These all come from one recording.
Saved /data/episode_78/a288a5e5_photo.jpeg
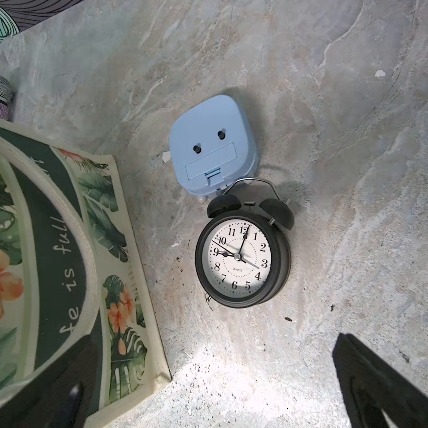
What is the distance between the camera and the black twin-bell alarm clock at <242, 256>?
It's about 228 millimetres away.

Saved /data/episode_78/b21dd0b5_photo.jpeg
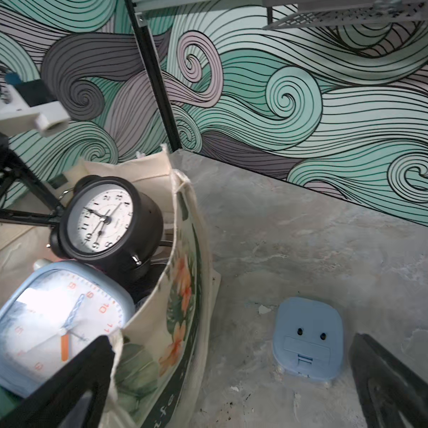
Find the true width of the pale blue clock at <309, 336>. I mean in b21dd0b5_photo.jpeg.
The pale blue clock at <309, 336>: about 90 millimetres.

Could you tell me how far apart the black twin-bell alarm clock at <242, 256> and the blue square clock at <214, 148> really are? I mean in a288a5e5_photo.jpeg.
The distance is about 109 millimetres.

